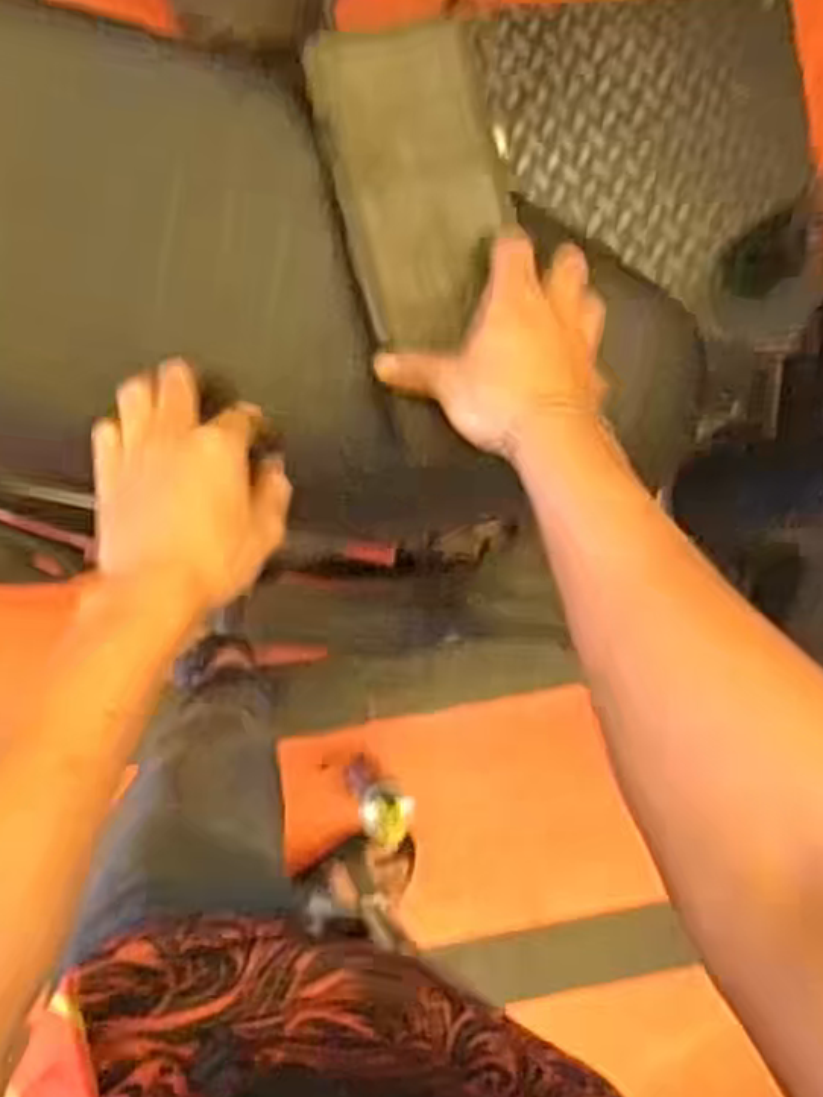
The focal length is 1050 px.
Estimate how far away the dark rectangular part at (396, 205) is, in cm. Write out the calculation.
Edges: (377, 30), (457, 345)
True span: about 18.6 cm
Span in the image = sqrt((457 - 377)^2 + (345 - 30)^2) = 325 px
Depth = focal length * true span / span in the image = 1050 * 18.6 / 325 = 60.1 cm
